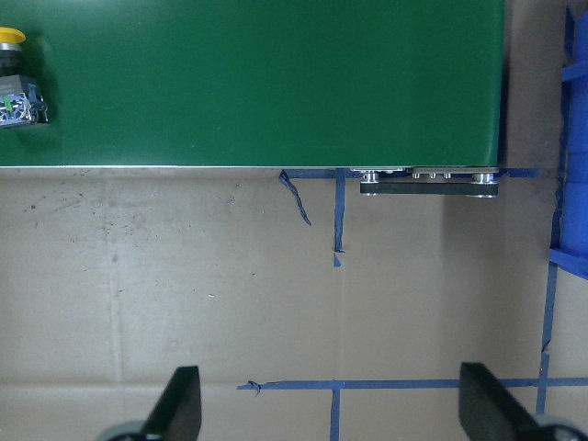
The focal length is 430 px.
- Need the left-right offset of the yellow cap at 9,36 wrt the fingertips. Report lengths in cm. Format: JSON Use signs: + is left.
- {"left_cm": 25.5}
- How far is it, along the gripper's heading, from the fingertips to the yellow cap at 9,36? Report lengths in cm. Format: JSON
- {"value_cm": 22.0}
